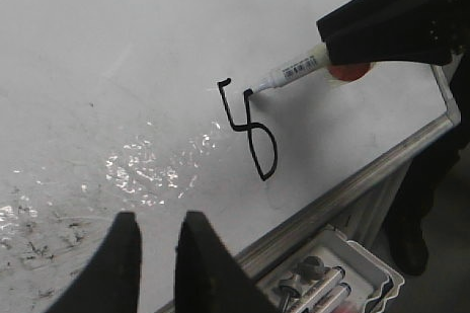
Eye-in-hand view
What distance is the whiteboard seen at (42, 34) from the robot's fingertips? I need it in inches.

Around 7.5 in, I'd say.

